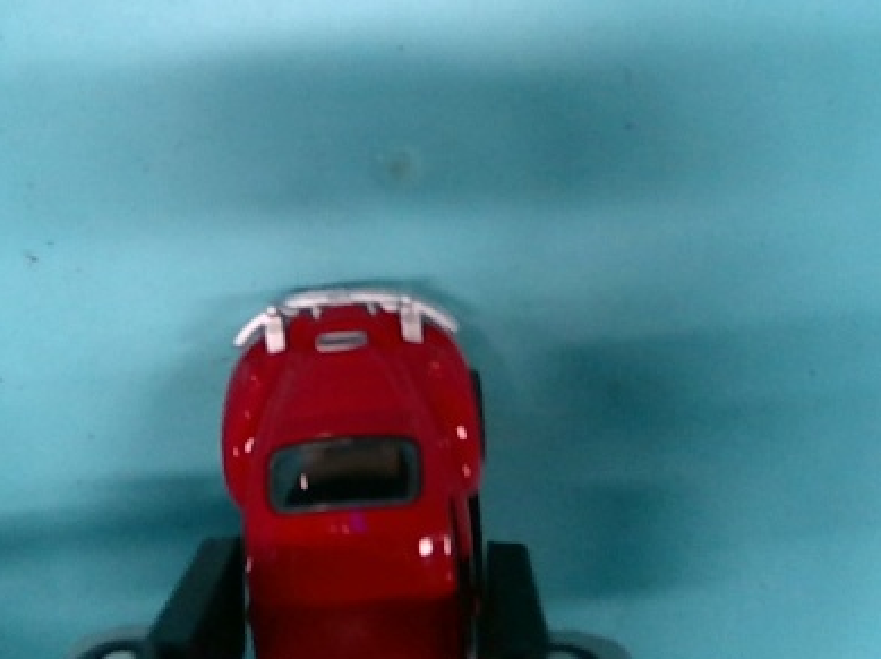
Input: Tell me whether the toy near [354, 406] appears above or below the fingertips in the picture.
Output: The toy near [354, 406] appears above the fingertips in the picture.
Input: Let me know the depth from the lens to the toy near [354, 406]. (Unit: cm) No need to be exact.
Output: Estimated at 15 cm.
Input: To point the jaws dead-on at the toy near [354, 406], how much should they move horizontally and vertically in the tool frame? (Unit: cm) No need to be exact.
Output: Translate 0 cm to the left and 4 cm up.
